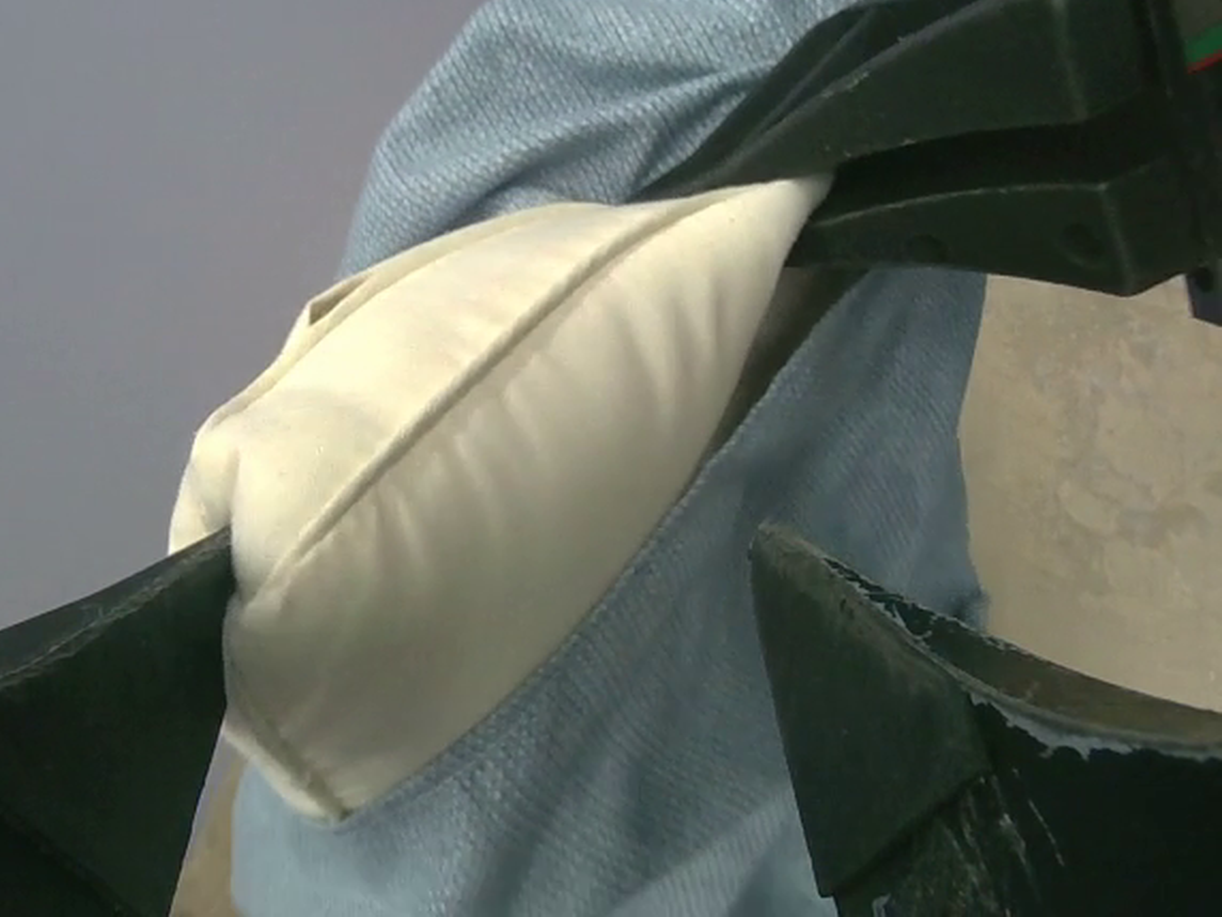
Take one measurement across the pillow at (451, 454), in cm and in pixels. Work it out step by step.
True size ≈ 12.3 cm
Opposite edges: (231, 704), (676, 202)
Size in the image = √((676 - 231)² + (704 - 202)²) = 671 px
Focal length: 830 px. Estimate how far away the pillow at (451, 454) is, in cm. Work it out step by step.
Distance = focal length × true size / size in the image = 830 × 12.3 / 671 = 15.2 cm
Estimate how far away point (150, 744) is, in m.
0.11
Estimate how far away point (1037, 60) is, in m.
0.13
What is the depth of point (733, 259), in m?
0.17
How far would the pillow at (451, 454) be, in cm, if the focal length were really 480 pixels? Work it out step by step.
Distance = focal length × true size / size in the image = 480 × 12.3 / 671 = 8.8 cm
